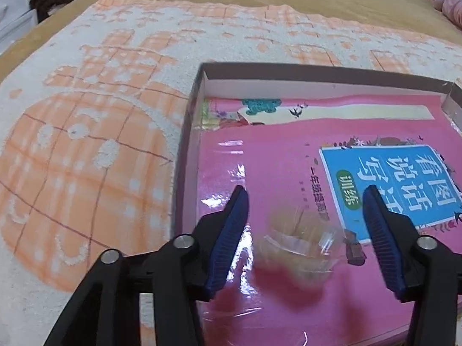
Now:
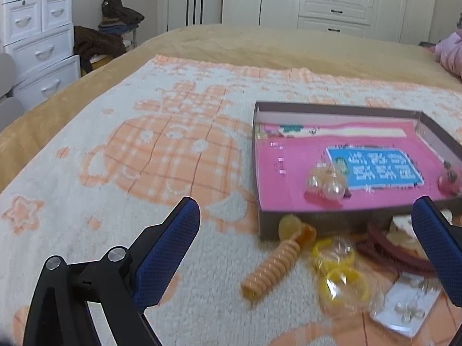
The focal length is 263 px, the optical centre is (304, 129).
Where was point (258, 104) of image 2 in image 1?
[206, 67]
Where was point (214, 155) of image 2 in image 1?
[125, 175]
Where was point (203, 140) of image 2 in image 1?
[114, 140]
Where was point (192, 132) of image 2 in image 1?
[102, 124]
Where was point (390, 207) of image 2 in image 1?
hidden
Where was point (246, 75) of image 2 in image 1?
[204, 15]
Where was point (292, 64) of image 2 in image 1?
out of view
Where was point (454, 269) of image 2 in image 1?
on the gripper
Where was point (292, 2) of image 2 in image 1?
out of view
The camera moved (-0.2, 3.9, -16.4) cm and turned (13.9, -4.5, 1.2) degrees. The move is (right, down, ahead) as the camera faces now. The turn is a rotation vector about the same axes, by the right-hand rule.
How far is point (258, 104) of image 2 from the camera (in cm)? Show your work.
Same point in image 1: (206, 67)
Lens distortion: too large to triangulate
Estimated depth ≈ 39.4 cm
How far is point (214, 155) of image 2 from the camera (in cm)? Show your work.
Same point in image 1: (125, 175)
Lens distortion: too large to triangulate
Estimated depth ≈ 31.4 cm
